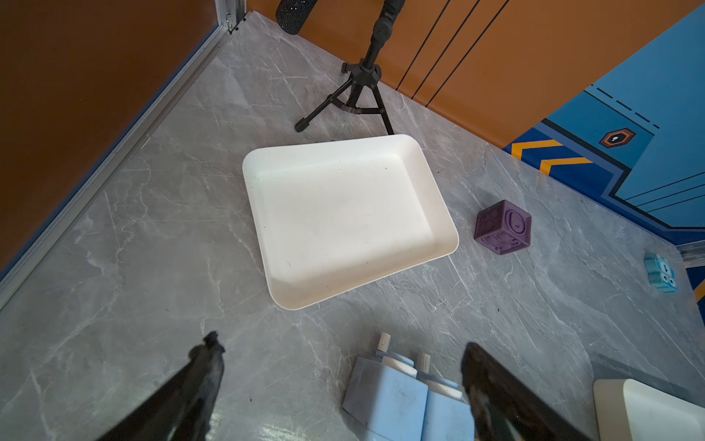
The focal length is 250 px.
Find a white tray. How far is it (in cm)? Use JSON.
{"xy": [353, 219], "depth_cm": 36.1}
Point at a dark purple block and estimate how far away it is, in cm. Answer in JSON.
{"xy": [503, 227], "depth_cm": 37.9}
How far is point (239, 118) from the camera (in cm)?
36.3
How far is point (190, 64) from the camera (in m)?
0.420
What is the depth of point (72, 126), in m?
0.285
